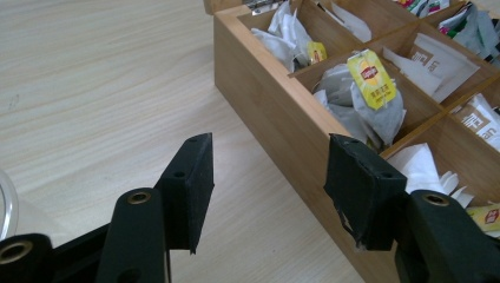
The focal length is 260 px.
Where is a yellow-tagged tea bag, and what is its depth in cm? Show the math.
Pixel: (375, 85)
Endpoints: (358, 53), (385, 103)
Apparent span = √((385 - 358)² + (103 - 53)²) = 57 px
Physical span ≈ 3.3 cm
Distance = focal length × physical span / apparent span = 260 × 3.3 / 57 = 15.1 cm
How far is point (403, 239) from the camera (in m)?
0.071
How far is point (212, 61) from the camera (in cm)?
26.9
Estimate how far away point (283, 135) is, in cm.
17.8
